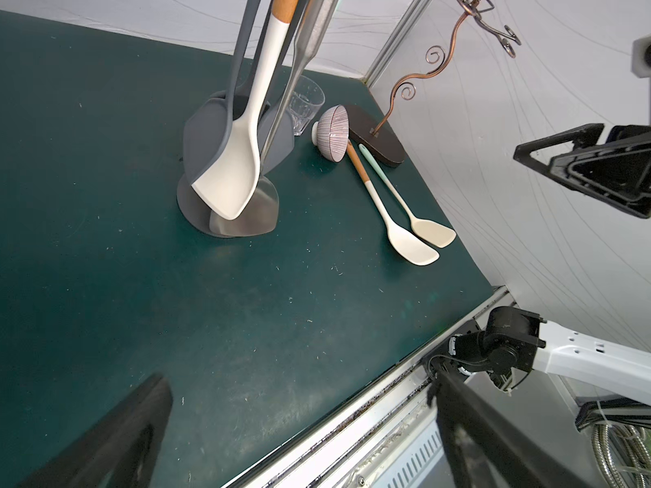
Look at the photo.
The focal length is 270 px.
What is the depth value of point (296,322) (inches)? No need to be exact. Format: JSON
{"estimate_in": 17}
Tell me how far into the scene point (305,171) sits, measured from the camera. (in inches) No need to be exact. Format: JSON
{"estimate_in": 22}
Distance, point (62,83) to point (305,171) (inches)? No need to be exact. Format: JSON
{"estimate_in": 16}
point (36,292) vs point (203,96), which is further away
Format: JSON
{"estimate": "point (203,96)"}
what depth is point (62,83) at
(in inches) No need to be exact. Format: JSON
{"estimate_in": 15}
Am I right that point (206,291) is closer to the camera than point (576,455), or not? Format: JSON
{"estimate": true}
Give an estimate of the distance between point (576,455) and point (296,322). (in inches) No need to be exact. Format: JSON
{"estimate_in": 26}
